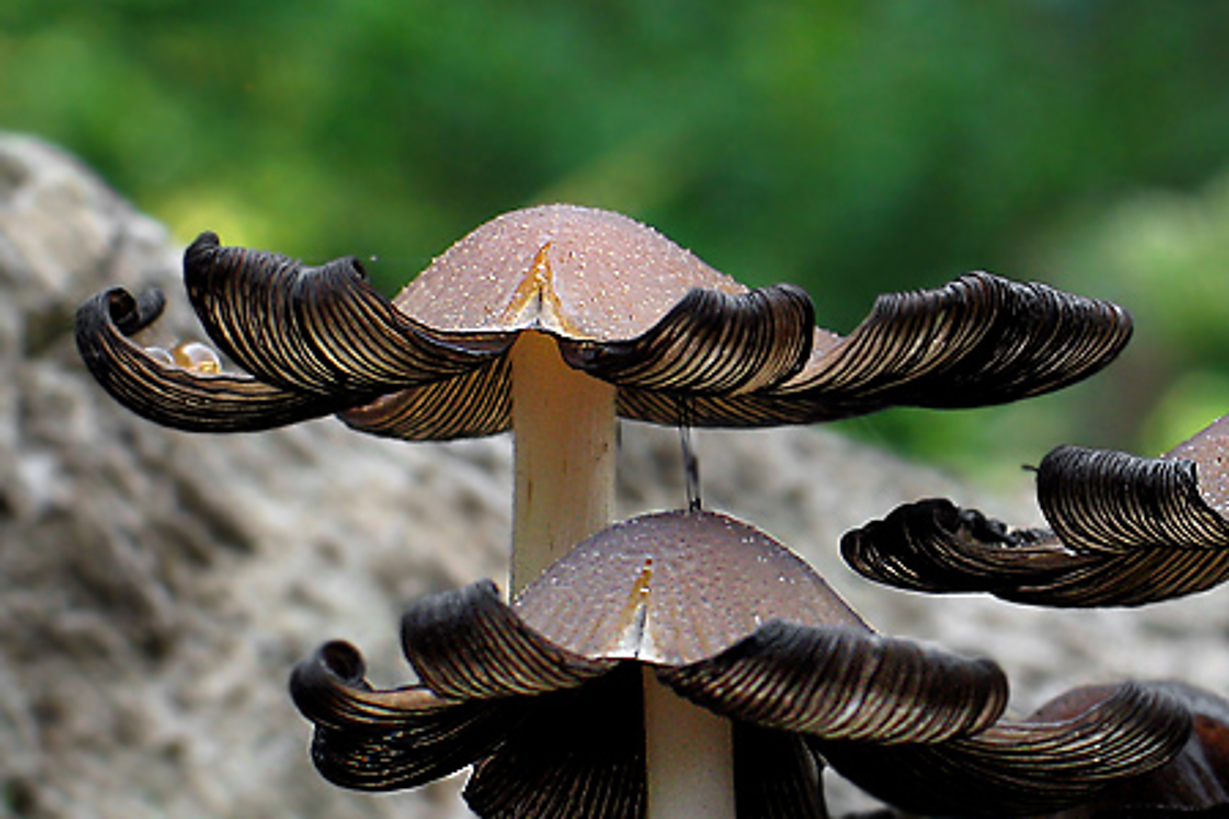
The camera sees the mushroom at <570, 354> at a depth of 0.126 m.
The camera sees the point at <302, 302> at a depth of 0.123 m.
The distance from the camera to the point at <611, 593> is 0.123 m.
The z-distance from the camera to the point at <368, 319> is 0.124 m.
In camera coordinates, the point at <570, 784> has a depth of 0.138 m.
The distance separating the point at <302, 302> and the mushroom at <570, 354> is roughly 0.013 m.
